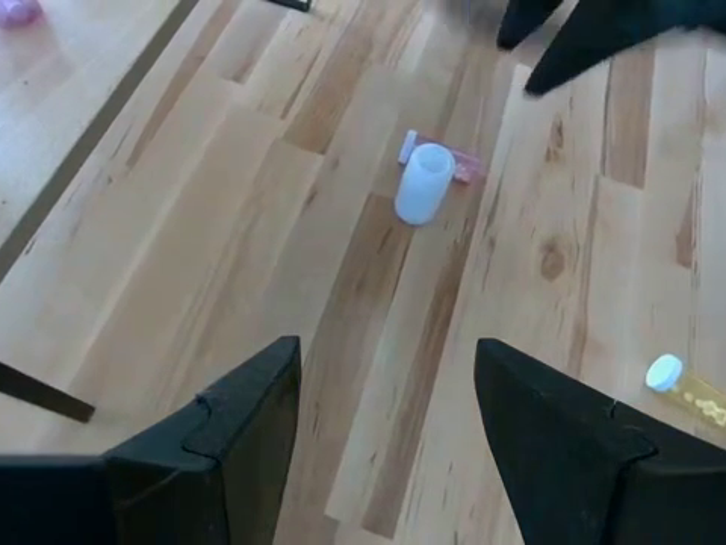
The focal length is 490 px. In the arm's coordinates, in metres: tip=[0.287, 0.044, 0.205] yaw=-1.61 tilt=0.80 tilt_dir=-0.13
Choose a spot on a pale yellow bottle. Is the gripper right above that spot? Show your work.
Pale yellow bottle: at (673, 383)
Where the gripper would land: (338, 459)
Offset right in the picture ≈ 0.234 m
Offset up in the picture ≈ 0.050 m
Picture right, in the arm's axes = (cos(yaw), sin(yaw)) = (cos(-1.61), sin(-1.61)) = (-0.039, -0.999)
Picture up, in the arm's axes = (-sin(yaw), cos(yaw)) = (0.999, -0.039)
Move = offset right * picture right + offset up * picture up = 0.234 * (-0.039, -0.999) + 0.050 * (0.999, -0.039) = (0.041, -0.236) m
Goal = tip + move = (0.287, 0.044) + (0.041, -0.236) = (0.328, -0.192) m
Distance to move = sqrt(0.041^2 + (-0.236)^2) = 0.240 m
Lined up (within 0.02 m)? 0.240 >= 0.02, so no
